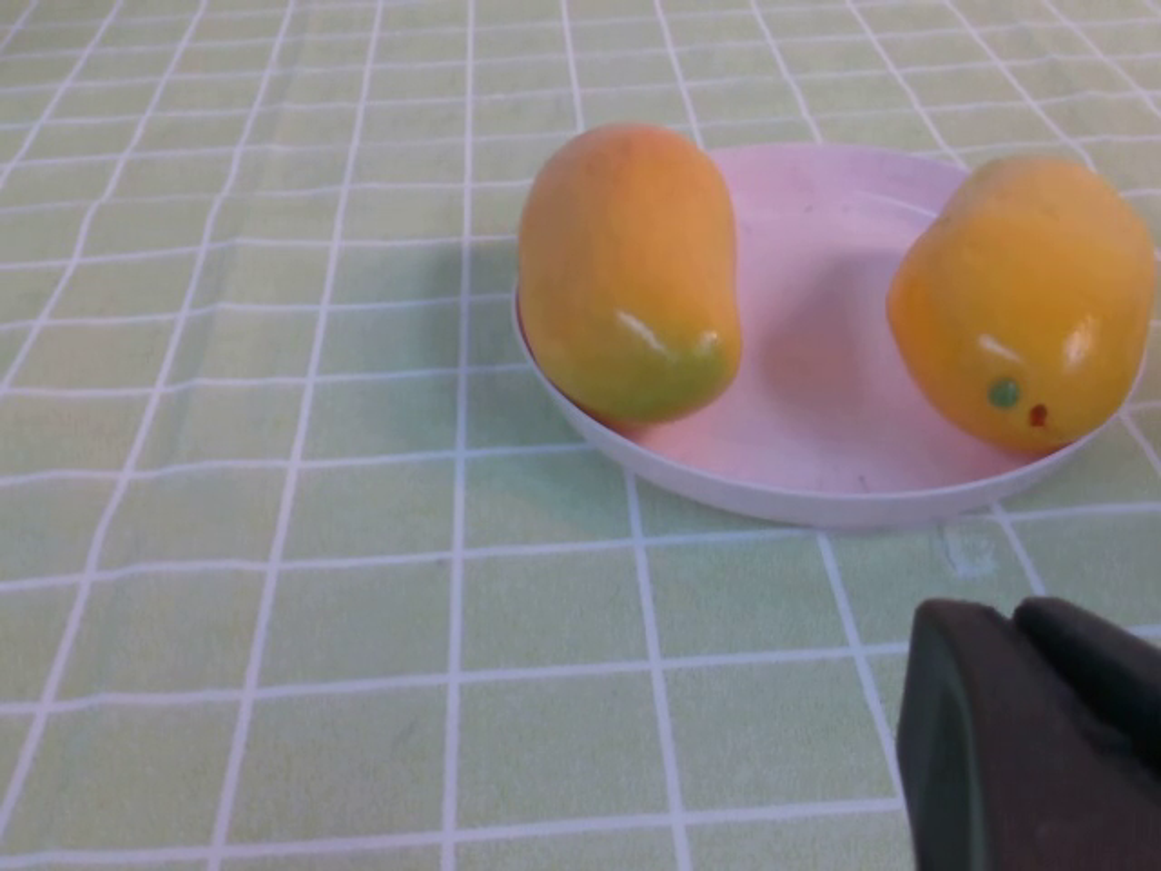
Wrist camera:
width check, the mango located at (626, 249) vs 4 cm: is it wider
yes

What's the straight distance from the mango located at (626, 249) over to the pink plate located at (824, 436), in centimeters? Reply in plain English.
Looks like 8.1 cm.

